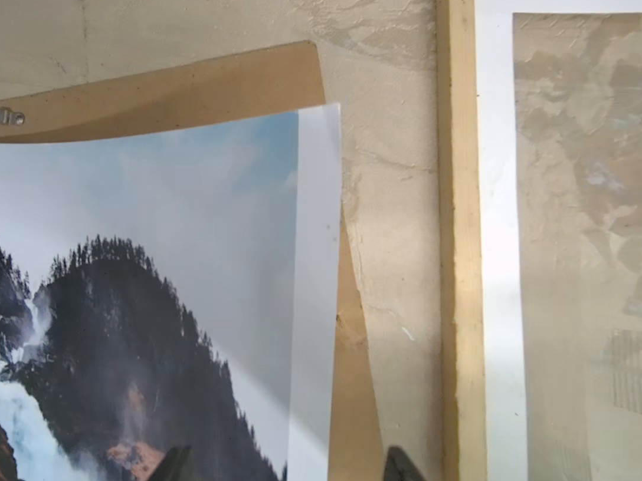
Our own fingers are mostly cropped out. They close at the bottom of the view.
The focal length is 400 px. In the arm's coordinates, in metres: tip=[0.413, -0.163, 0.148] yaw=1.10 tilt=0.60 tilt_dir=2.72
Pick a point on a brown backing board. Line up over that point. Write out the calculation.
Brown backing board: pixel (262, 82)
Where the gripper would land: (290, 373)
Error right in the picture ≈ -0.015 m
Error up in the picture ≈ 0.160 m
Picture right, in the arm's axes = (cos(yaw), sin(yaw)) = (cos(1.10), sin(1.10)) = (0.454, 0.891)
Picture up, in the arm's axes = (-sin(yaw), cos(yaw)) = (-0.891, 0.454)
Move = error right · picture right + error up · picture up = -0.015 · (0.454, 0.891) + 0.160 · (-0.891, 0.454) = (-0.149, 0.059) m
Target = tip + move = (0.413, -0.163) + (-0.149, 0.059) = (0.264, -0.104) m
Length of the move = √((-0.149)² + 0.059²) = 0.160 m
Lined up before moving (within 0.02 m)? 0.160 ≥ 0.02, so no
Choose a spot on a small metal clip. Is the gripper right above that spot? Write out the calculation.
Small metal clip: pixel (2, 117)
Where the gripper would land: (290, 373)
Error right in the picture ≈ -0.174 m
Error up in the picture ≈ 0.144 m
Picture right, in the arm's axes = (cos(yaw), sin(yaw)) = (cos(1.10), sin(1.10)) = (0.454, 0.891)
Picture up, in the arm's axes = (-sin(yaw), cos(yaw)) = (-0.891, 0.454)
Move = error right · picture right + error up · picture up = -0.174 · (0.454, 0.891) + 0.144 · (-0.891, 0.454) = (-0.207, -0.090) m
Target = tip + move = (0.413, -0.163) + (-0.207, -0.090) = (0.206, -0.253) m
Length of the move = √((-0.207)² + (-0.090)²) = 0.226 m
Lined up (within 0.02 m)? 0.226 ≥ 0.02, so no
